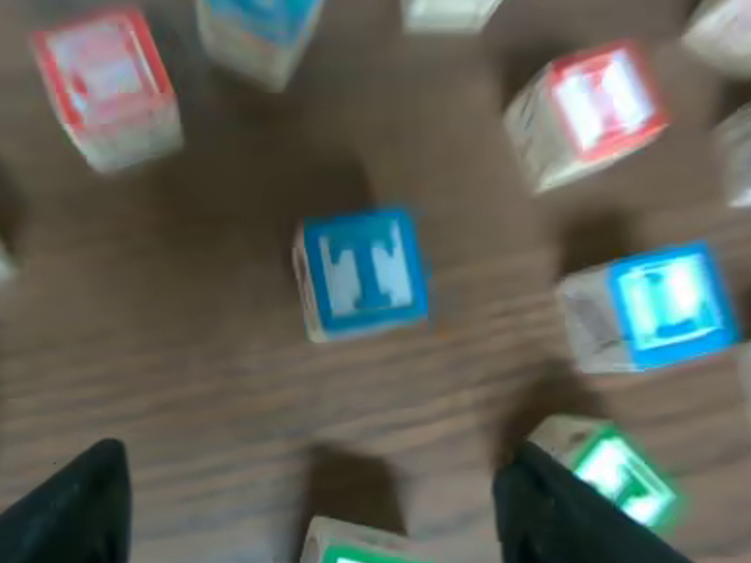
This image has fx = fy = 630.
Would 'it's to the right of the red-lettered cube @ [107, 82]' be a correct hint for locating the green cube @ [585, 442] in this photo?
yes
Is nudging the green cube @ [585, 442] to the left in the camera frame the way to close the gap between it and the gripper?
yes
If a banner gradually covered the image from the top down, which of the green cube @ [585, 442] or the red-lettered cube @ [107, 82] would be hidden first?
the red-lettered cube
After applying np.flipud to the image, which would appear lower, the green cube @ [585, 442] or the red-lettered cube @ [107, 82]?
the red-lettered cube
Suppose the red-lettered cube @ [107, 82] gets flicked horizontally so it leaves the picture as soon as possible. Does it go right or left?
left
